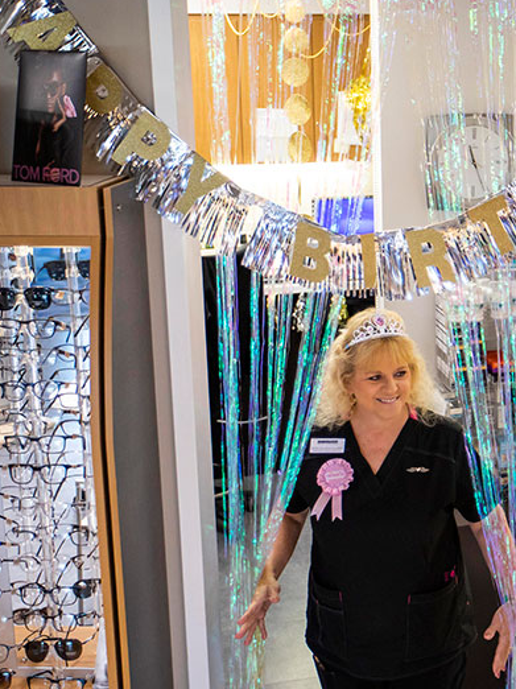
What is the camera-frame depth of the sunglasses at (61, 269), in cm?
224.6
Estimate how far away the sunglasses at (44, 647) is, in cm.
247.7
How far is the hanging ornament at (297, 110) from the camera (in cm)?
225.8
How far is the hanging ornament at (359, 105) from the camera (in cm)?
226.0
